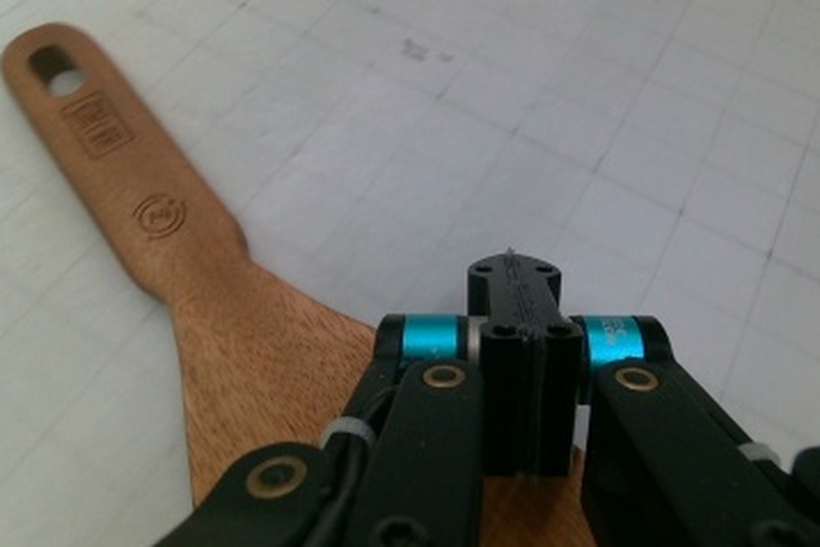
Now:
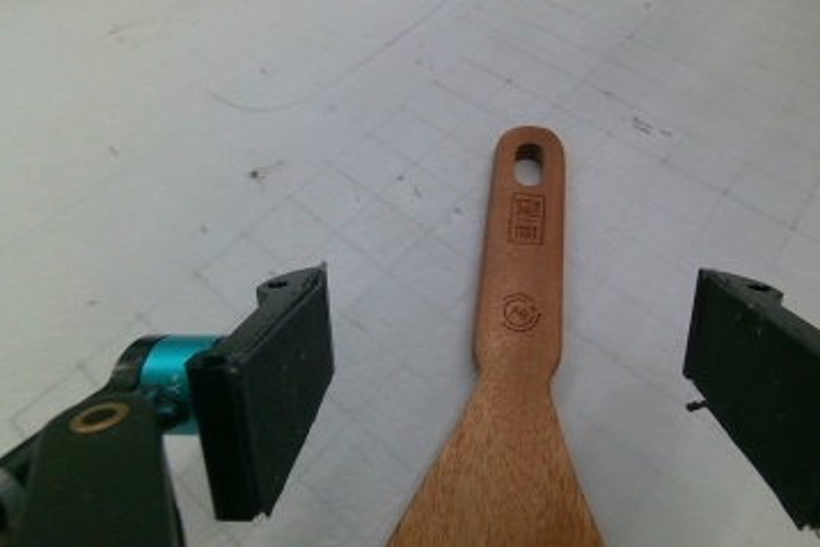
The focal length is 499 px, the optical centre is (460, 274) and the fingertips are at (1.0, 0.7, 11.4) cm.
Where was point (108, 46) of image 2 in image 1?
out of view
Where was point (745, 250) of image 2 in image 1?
[533, 208]
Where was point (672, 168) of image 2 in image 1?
[448, 105]
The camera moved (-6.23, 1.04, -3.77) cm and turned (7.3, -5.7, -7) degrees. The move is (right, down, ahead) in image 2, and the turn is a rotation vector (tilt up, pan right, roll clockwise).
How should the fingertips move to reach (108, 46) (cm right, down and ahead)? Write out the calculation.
In image 1: out of view, so can't triangulate
Depth by eye ≈ 21.8 cm
Right of the camera ≈ -15.6 cm
Down from the camera ≈ -10.1 cm
From the fingertips = (right, down, depth) - fingertips = (-15.6, -10.1, 21.8) - (1.0, 0.7, 11.4) = (-16.6, -10.8, 10.4) cm
Is that point where the fingertips would close? no
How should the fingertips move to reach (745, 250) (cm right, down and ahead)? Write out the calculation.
In image 1: (533, 208)
Lens distortion: small
Corrected for the turn = (533, 208) rotated by (-7.3, 5.7, 7) degrees = (588, 284)
Disparity in x = 588 - 745 = -157 px
Pixels from centre = 588 - 460 = 128 px
Depth = (focal length × move right - pixels from centre × move ahead) / disparity = (499 × (-6.23) - 128 × (-3.77)) / (-157) = (-3108.77 - (-482.56)) / (-157) = -2626.21 / (-157) = 16.7 cm
Right of the camera = (x - centre x) × depth / focal length = (745 - 460) × 16.7 / 499 = 9.5 cm
Down from the camera = (y - centre y) × depth / focal length = (250 - 274) × 16.7 / 499 = -0.8 cm
From the fingertips = (right, down, depth) - fingertips = (9.5, -0.8, 16.7) - (1.0, 0.7, 11.4) = (8.5, -1.5, 5.3) cm
Is that point where the fingertips would close? no
